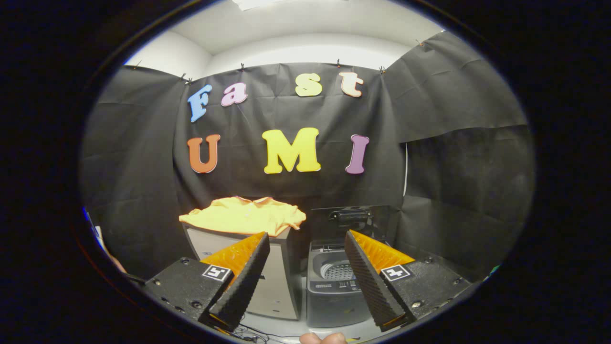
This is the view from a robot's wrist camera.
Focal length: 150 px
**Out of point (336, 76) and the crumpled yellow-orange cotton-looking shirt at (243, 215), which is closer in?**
the crumpled yellow-orange cotton-looking shirt at (243, 215)

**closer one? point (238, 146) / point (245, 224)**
point (245, 224)

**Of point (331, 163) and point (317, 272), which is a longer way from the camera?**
point (331, 163)

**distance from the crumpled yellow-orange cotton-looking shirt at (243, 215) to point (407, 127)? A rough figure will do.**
around 97 centimetres

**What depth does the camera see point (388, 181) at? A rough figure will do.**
around 95 centimetres

